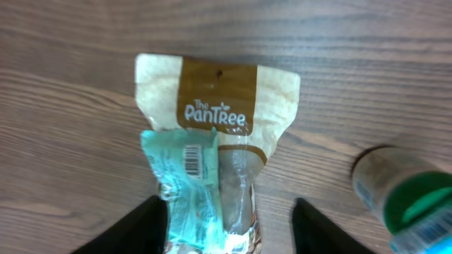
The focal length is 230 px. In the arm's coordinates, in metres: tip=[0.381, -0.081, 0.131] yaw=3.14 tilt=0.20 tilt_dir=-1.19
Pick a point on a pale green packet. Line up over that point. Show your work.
Pale green packet: pixel (181, 150)
Where the gripper would land: (235, 133)
Error right in the image ≈ -0.048 m
Error up in the image ≈ -0.016 m
Image right, in the arm's axes = (cos(yaw), sin(yaw)) = (cos(3.14), sin(3.14)) = (-1.000, 0.002)
Image up, in the arm's axes = (-sin(yaw), cos(yaw)) = (-0.002, -1.000)
Move = error right · image right + error up · image up = -0.048 · (-1.000, 0.002) + (-0.016) · (-0.002, -1.000) = (0.048, 0.016) m
Goal = tip + move = (0.381, -0.081) + (0.048, 0.016) = (0.429, -0.065) m
Distance to move = √(0.048² + 0.016²) = 0.051 m
Lined up before the move (within 0.02 m)? 0.051 ≥ 0.02, so no
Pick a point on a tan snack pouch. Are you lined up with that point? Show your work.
Tan snack pouch: pixel (200, 94)
Where the gripper would land: (235, 133)
Error right in the image ≈ -0.033 m
Error up in the image ≈ 0.031 m
Image right, in the arm's axes = (cos(yaw), sin(yaw)) = (cos(3.14), sin(3.14)) = (-1.000, 0.002)
Image up, in the arm's axes = (-sin(yaw), cos(yaw)) = (-0.002, -1.000)
Move = error right · image right + error up · image up = -0.033 · (-1.000, 0.002) + 0.031 · (-0.002, -1.000) = (0.033, -0.031) m
Goal = tip + move = (0.381, -0.081) + (0.033, -0.031) = (0.414, -0.112) m
Distance to move = √(0.033² + (-0.031)²) = 0.045 m
Lined up (within 0.02 m)? 0.045 ≥ 0.02, so no
